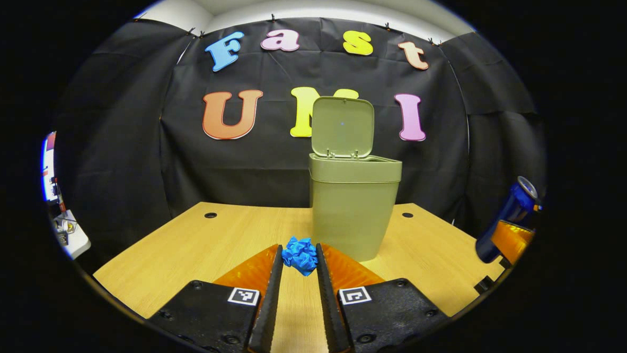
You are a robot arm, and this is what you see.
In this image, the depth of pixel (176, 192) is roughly 667 millimeters.
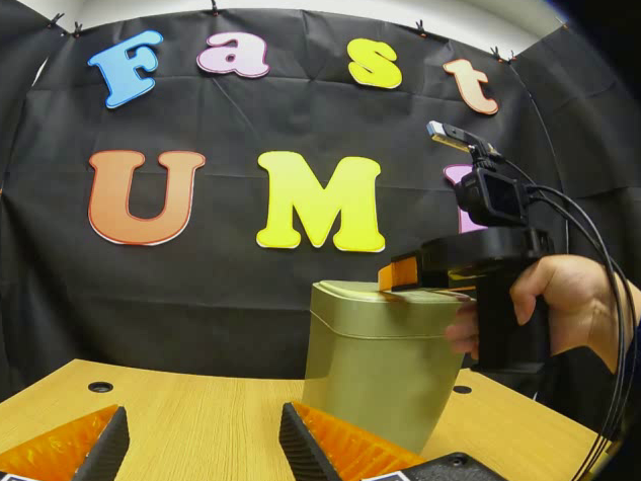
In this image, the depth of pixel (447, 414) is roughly 519 millimeters.
